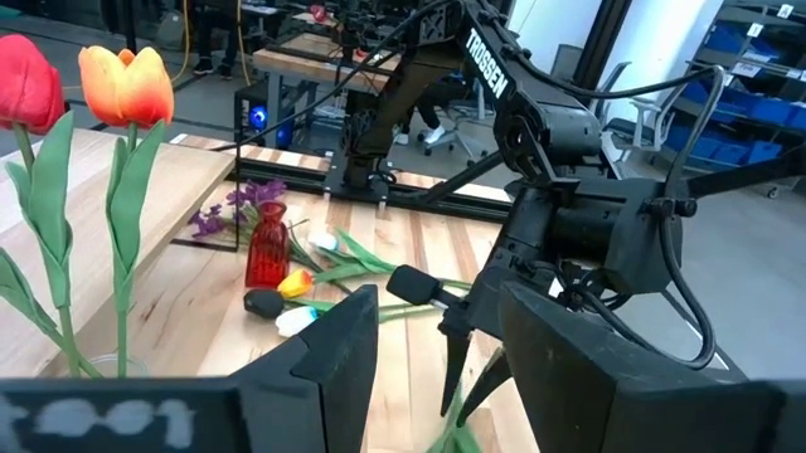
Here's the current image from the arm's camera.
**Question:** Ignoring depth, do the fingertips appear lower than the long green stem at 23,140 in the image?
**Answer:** yes

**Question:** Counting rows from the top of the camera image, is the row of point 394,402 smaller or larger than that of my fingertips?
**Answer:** larger

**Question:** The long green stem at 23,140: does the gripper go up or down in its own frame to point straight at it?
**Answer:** up

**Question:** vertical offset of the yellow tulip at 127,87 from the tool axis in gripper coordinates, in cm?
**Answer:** 5.4 up

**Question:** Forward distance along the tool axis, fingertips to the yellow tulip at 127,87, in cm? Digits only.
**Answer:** 13.2

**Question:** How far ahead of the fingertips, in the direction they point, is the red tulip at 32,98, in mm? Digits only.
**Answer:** 118

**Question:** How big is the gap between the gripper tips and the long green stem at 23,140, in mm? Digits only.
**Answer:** 241

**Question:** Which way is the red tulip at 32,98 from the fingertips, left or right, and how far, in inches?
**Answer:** 7.9 left

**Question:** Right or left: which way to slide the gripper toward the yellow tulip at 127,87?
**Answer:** left

